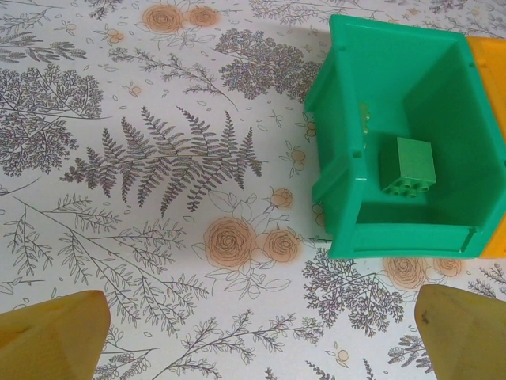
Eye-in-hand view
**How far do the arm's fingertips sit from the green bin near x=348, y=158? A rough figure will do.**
13 cm, roughly.

